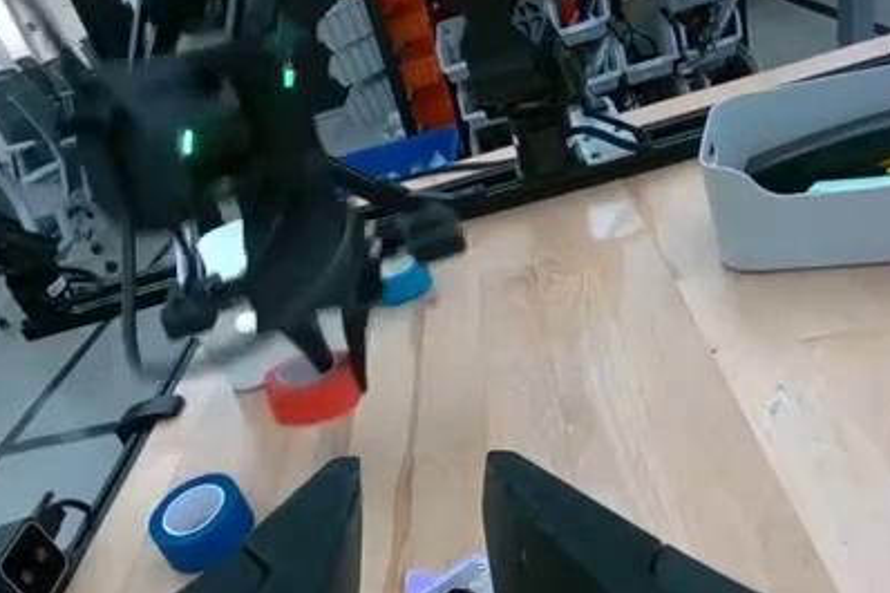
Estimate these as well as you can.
Is the blue tape roll @ (200, 524) to the left of the parallel jaws?
Answer:
Yes
Which way along the left-right axis of the frame is the hand from the red tape roll @ (314, 397)?
Answer:
right
To drag the red tape roll @ (314, 397) across to the blue tape roll @ (200, 524), does it go up or down in the image?
Answer:
down
